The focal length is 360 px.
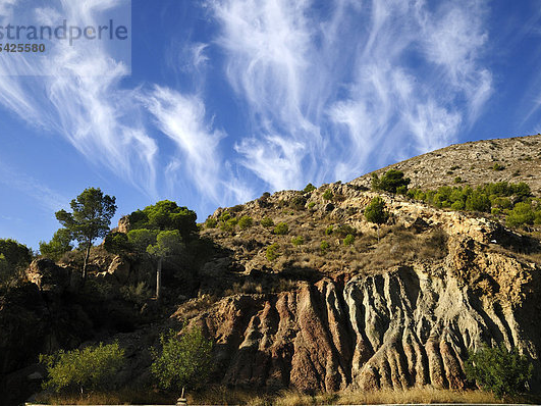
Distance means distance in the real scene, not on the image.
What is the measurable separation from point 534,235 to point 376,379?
27.3 m

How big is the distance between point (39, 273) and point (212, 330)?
15.4 metres

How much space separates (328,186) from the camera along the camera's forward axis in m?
64.8

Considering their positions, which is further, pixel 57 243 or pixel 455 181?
pixel 455 181

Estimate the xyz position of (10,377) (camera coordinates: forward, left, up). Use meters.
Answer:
(25.21, 17.66, -11.91)

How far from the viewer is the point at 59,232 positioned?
36779 mm

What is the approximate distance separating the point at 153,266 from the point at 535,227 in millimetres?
43543

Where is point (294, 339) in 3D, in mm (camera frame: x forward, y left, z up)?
(27025, -1853, -10222)

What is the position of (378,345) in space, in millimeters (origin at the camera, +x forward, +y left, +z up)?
(25685, -7783, -10237)

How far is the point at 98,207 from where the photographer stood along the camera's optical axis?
3801 centimetres

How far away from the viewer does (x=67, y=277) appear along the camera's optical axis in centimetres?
3190

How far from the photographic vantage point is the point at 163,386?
2357cm

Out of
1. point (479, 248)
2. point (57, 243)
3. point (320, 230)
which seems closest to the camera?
point (479, 248)

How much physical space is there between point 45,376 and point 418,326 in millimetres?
26299

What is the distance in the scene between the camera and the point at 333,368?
80.4ft

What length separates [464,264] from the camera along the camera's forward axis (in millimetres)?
27061

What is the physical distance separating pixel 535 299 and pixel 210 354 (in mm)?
22921

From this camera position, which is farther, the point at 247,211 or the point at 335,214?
the point at 247,211

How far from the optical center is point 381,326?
87.6ft

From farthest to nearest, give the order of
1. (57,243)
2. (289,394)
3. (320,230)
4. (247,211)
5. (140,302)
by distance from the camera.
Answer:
(247,211) > (320,230) > (57,243) > (140,302) > (289,394)

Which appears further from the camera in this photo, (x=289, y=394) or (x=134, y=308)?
(x=134, y=308)

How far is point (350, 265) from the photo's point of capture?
32.2 m

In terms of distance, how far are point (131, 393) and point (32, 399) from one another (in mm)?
6542
